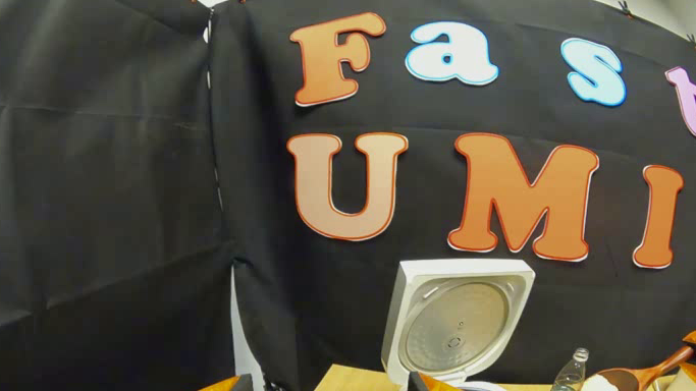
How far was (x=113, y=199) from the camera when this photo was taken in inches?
20.30

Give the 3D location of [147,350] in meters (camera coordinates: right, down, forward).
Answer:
(-0.435, 0.362, 0.526)

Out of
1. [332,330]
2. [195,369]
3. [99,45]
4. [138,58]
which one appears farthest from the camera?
[332,330]

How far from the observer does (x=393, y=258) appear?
80.8cm

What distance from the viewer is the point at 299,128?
0.900 m

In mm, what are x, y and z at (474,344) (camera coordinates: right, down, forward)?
(222, 278, 471)

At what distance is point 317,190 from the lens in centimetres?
88.3

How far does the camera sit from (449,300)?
17.05 inches

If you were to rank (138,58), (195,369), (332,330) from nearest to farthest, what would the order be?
(138,58) < (195,369) < (332,330)

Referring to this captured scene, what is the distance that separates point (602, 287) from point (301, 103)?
98.4 centimetres

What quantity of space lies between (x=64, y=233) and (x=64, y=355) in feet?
0.766

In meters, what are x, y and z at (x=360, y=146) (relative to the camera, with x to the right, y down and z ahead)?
(0.032, -0.146, 0.831)

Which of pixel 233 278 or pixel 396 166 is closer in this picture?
pixel 396 166

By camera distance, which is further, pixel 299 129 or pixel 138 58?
pixel 299 129

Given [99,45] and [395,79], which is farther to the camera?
[395,79]

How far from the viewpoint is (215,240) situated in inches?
34.65

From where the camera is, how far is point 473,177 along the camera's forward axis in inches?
28.66

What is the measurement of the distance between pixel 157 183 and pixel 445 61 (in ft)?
2.560

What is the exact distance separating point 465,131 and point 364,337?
2.280ft

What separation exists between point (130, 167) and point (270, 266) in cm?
56.9

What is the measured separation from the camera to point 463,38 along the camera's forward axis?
739 mm

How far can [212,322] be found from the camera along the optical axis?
2.674ft

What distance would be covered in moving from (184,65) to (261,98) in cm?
27.5
